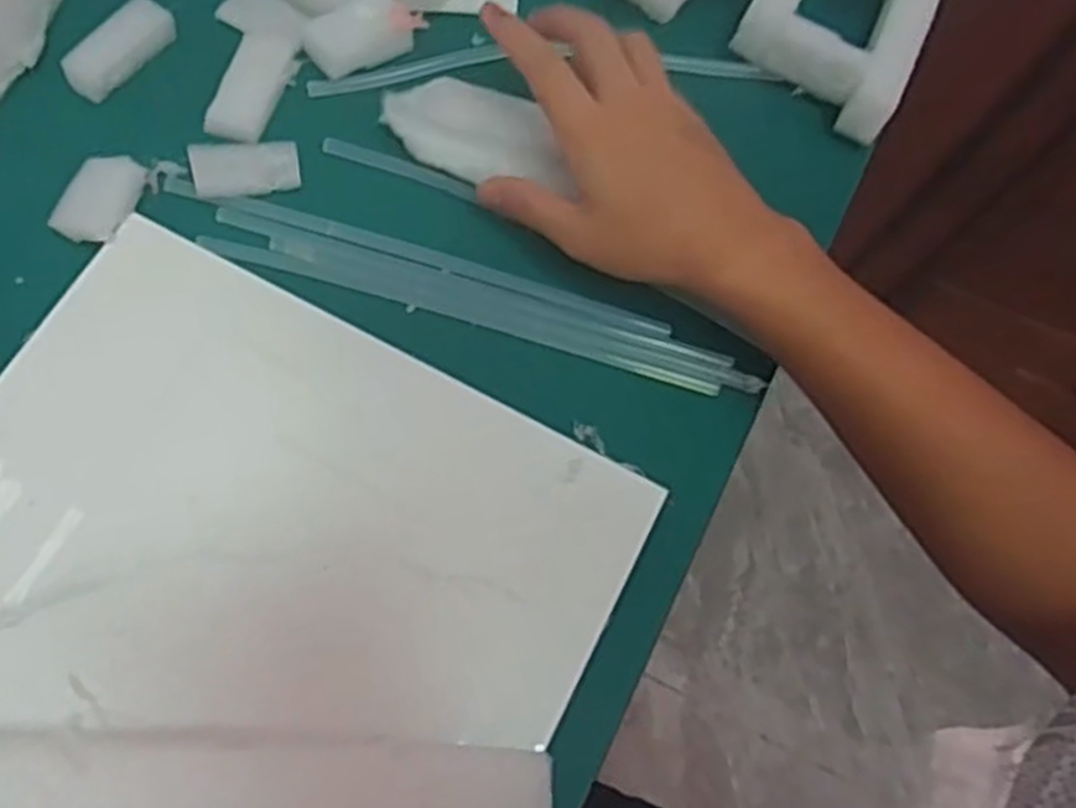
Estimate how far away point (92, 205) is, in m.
0.452
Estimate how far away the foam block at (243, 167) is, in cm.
46.8
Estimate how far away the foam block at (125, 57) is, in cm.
48.8
